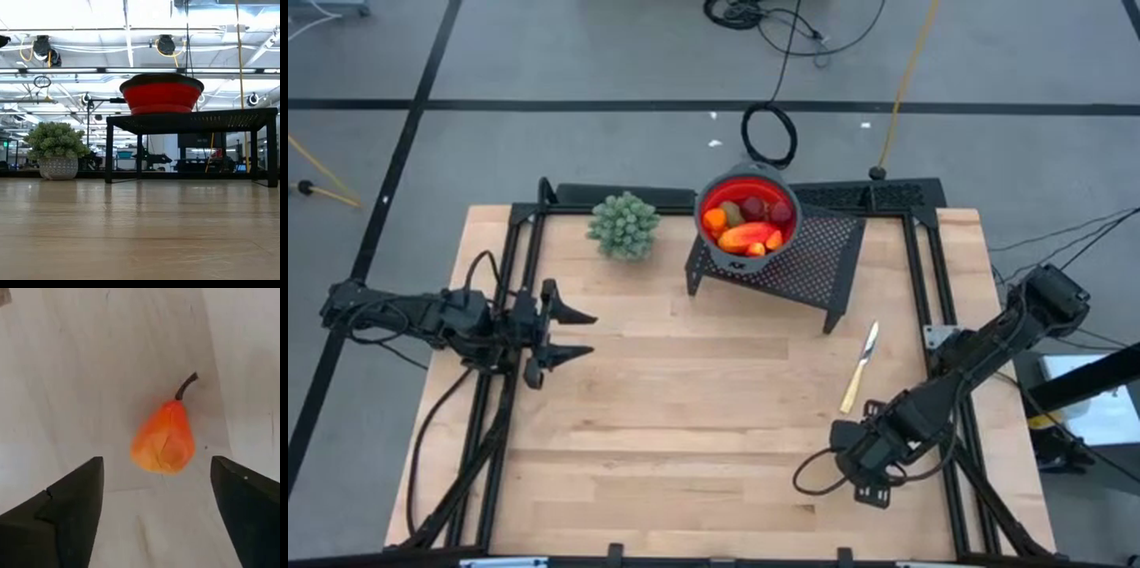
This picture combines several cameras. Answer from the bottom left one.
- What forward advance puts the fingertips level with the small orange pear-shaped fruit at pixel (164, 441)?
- 1.6 centimetres
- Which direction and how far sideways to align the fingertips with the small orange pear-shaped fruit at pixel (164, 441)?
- right 0.5 centimetres
